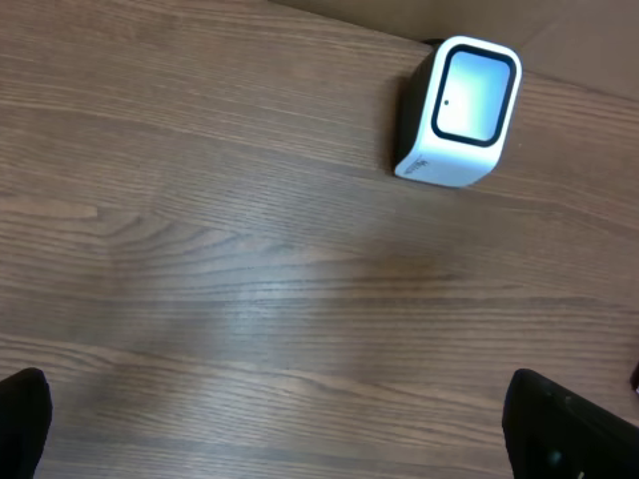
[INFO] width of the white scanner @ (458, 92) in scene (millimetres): 109
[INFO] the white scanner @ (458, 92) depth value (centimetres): 39.6
